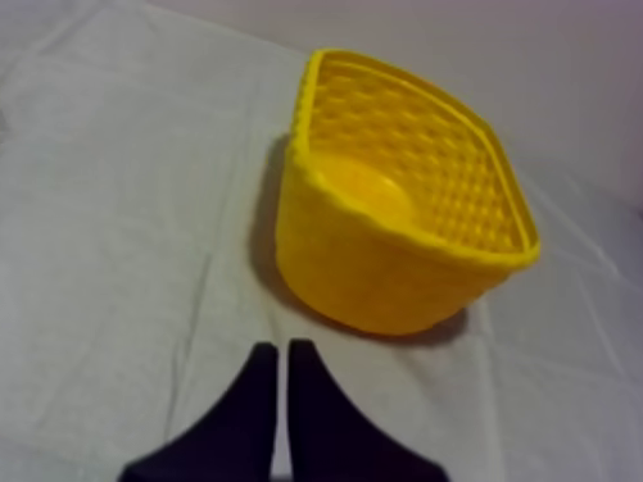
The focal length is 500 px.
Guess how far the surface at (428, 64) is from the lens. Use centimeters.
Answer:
65.8 centimeters, roughly.
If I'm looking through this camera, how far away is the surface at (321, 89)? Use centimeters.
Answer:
About 42.7 centimeters from the camera.
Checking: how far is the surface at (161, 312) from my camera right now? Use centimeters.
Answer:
The surface at (161, 312) sits about 30.6 centimeters away.
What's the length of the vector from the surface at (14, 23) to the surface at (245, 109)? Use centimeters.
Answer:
Just about 30.0 centimeters.
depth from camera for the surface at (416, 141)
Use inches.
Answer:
18.8 inches or so.
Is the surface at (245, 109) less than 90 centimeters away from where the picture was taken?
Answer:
yes
